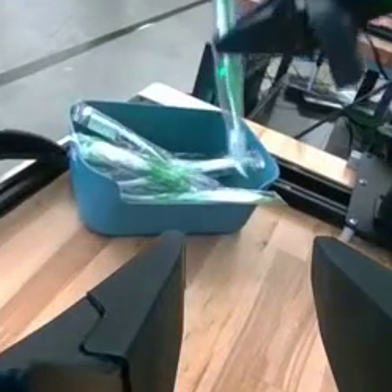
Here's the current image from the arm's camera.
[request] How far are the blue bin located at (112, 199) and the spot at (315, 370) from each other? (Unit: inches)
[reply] 9.0 in
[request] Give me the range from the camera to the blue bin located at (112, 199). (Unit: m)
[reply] 0.462 m
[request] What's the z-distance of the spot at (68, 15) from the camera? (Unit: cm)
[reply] 366.8 cm
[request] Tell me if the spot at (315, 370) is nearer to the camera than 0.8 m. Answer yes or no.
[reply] yes
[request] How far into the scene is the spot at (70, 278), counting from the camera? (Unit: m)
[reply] 0.445 m
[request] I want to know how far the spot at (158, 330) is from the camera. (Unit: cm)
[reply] 7.5 cm
